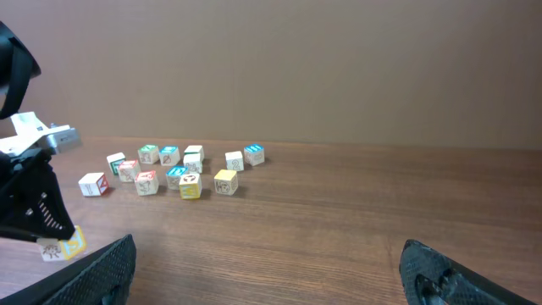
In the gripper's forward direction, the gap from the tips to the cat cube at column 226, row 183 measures 31.4 centimeters.
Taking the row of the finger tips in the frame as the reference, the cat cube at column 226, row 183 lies above it.
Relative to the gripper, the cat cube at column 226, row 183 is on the left.
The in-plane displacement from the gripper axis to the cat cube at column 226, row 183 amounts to 7.0 centimeters left and 16.1 centimeters down.
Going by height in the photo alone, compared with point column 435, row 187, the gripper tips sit lower.
